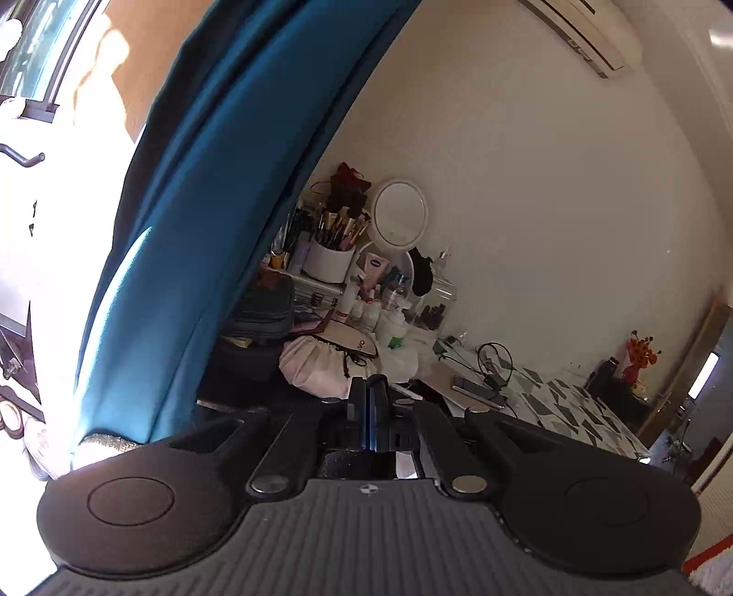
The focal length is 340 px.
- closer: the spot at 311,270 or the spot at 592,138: the spot at 311,270
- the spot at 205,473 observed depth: 57 mm
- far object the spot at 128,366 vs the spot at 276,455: the spot at 128,366
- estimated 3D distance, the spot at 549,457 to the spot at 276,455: 60 mm
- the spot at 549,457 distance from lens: 62 mm
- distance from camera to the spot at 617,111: 1102 mm
